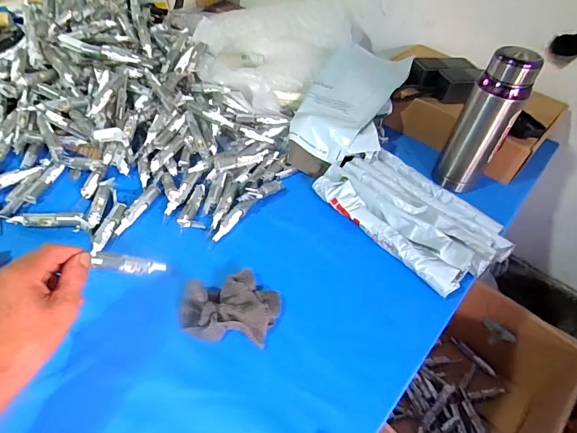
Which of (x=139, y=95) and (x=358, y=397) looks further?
(x=139, y=95)

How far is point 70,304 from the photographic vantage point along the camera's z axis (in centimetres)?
34.6

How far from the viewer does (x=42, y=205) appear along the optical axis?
56.7 cm

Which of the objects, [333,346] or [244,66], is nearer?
[333,346]

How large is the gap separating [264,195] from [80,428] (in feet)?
1.266

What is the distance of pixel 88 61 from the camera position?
69.8 cm

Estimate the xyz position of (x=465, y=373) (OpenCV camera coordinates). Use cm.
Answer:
(39.6, 35.3, 88.4)

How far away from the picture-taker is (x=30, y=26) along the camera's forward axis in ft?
2.266

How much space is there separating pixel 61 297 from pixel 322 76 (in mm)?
655

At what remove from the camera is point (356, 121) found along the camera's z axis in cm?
70.9

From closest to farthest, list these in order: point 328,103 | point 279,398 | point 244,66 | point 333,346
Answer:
1. point 279,398
2. point 333,346
3. point 328,103
4. point 244,66

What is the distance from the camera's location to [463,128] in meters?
0.660

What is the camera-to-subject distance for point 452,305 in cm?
52.5

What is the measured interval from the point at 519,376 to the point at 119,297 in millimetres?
836

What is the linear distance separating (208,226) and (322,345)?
0.239 metres

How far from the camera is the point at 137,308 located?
46.7 centimetres

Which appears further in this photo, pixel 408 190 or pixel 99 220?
pixel 408 190

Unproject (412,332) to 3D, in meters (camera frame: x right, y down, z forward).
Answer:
(0.159, 0.150, 0.501)

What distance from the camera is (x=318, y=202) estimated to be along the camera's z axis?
24.94 inches

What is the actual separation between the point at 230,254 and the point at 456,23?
2.499ft

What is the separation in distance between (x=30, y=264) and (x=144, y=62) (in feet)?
1.642

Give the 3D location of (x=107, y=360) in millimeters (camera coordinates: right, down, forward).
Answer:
(-206, 164, 423)

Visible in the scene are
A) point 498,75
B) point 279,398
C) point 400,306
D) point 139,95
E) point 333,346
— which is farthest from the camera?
point 139,95
